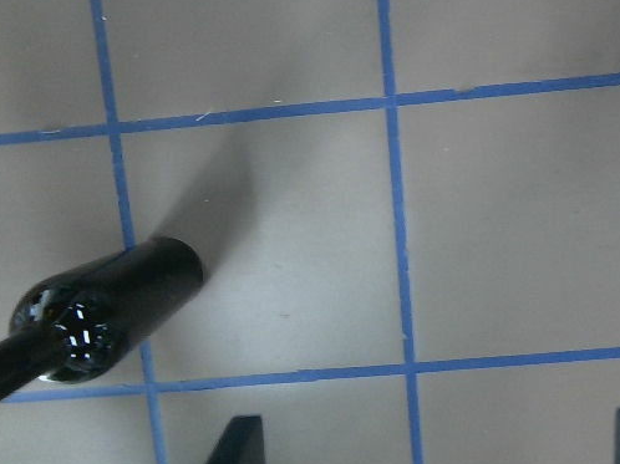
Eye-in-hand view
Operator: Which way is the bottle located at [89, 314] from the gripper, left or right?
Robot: From the hand's current position, the bottle located at [89, 314] is to the left.
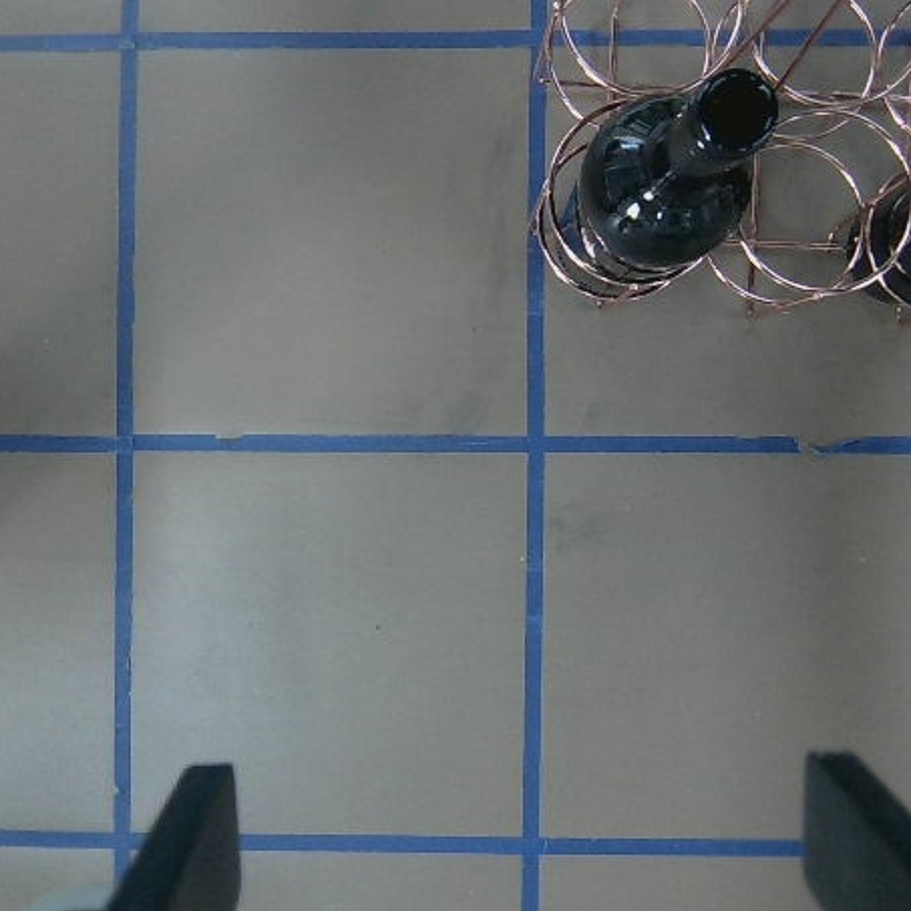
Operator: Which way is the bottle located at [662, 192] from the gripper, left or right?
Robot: From the hand's current position, the bottle located at [662, 192] is to the right.
